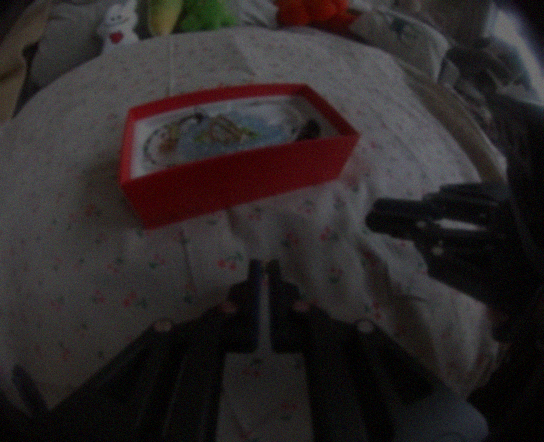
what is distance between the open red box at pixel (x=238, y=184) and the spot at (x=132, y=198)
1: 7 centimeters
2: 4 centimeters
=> 1: 7 centimeters
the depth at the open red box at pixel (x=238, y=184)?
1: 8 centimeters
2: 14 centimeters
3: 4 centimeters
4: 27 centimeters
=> 2: 14 centimeters
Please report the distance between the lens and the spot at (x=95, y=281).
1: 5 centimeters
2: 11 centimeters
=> 2: 11 centimeters
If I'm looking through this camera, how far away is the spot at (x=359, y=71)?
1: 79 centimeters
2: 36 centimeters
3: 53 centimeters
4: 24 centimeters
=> 2: 36 centimeters
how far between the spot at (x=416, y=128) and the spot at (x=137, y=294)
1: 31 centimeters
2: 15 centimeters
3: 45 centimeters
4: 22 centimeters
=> 3: 45 centimeters
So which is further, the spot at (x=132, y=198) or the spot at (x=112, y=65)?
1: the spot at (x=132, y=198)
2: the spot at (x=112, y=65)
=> 2: the spot at (x=112, y=65)
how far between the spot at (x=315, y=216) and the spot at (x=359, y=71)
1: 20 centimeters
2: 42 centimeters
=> 2: 42 centimeters
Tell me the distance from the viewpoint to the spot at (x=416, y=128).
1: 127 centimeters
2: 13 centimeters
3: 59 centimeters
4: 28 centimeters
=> 4: 28 centimeters
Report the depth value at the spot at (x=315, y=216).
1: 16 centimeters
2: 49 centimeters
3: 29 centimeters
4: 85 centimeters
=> 1: 16 centimeters
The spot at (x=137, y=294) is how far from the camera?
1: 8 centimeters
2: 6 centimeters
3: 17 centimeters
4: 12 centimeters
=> 4: 12 centimeters
